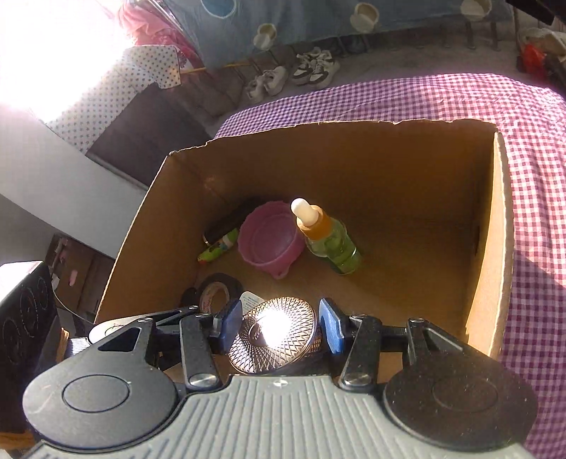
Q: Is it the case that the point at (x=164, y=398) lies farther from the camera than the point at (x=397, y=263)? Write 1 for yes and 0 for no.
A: 0
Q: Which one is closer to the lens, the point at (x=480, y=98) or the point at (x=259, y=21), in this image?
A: the point at (x=480, y=98)
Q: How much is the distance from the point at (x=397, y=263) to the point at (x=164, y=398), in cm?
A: 19.7 cm
